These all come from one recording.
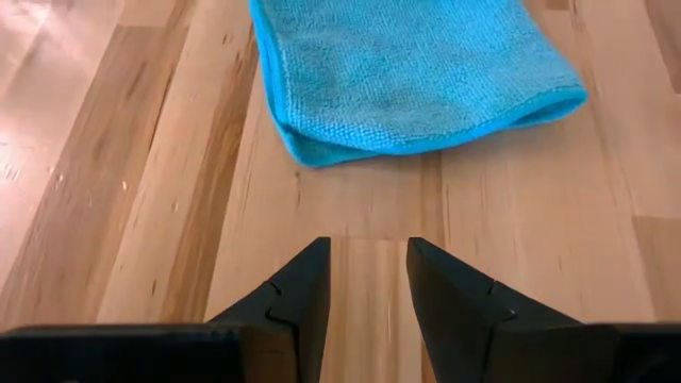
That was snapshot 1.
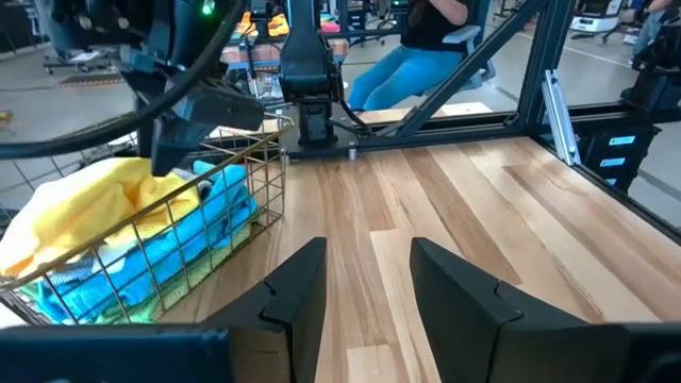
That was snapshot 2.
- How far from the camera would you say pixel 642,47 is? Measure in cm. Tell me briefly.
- The camera is separated from pixel 642,47 by 59.4 cm.
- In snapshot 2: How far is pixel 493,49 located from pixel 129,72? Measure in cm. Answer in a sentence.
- The real-world distance between pixel 493,49 and pixel 129,72 is approximately 47.6 cm.
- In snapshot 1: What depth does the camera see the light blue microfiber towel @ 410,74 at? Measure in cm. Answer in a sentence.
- The depth of the light blue microfiber towel @ 410,74 is 16.9 cm.
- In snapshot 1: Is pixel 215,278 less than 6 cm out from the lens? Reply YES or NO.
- NO
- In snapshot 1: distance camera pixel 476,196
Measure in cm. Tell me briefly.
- Pixel 476,196 has a depth from the camera of 15.6 cm.
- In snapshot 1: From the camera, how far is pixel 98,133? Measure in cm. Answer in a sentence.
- From the look of it, pixel 98,133 is 17.0 cm from the camera.
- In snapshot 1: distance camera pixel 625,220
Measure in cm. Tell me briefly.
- Pixel 625,220 has a depth from the camera of 15.1 cm.
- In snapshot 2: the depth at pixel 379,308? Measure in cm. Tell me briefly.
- Pixel 379,308 sits 31.1 cm from the camera.
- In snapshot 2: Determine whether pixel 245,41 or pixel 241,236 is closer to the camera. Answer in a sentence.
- Checking pixel 245,41 against pixel 241,236, the one with less depth is pixel 241,236.
